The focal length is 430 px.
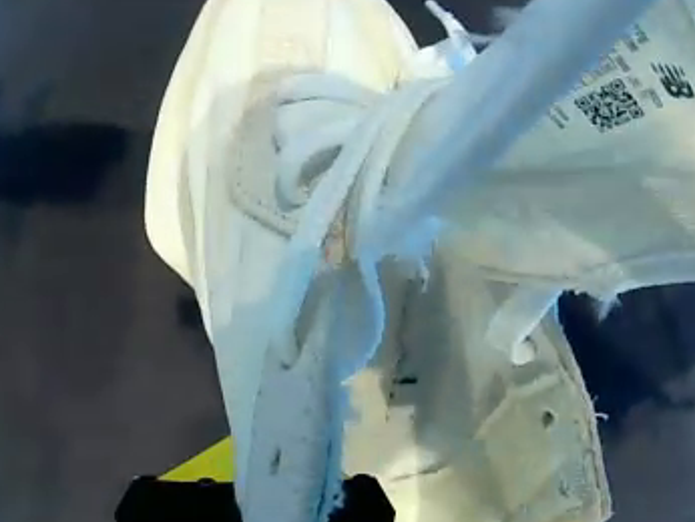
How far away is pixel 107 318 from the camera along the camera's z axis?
24.3 centimetres

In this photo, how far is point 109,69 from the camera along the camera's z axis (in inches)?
9.24

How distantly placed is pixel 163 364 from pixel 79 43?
0.786 ft

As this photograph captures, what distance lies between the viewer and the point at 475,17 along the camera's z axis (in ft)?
0.794

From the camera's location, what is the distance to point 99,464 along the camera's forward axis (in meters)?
0.247

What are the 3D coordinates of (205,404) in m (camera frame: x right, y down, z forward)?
(-0.087, 0.091, 0.246)

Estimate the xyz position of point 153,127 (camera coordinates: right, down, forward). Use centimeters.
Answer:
(-11.9, -8.6, 23.8)

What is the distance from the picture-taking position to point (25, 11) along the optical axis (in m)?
0.228

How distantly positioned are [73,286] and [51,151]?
0.323ft

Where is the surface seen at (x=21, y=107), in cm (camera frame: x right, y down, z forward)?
(-23.6, -12.1, 23.3)

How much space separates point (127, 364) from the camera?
24.4 centimetres

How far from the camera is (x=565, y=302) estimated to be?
251 millimetres

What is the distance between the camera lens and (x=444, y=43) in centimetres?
23.6

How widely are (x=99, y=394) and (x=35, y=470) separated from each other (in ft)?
0.374

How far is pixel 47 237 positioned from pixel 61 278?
3.1cm

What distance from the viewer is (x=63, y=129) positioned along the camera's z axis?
0.236m

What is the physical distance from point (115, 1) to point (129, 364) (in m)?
0.262

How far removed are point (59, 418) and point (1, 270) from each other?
4.83 inches
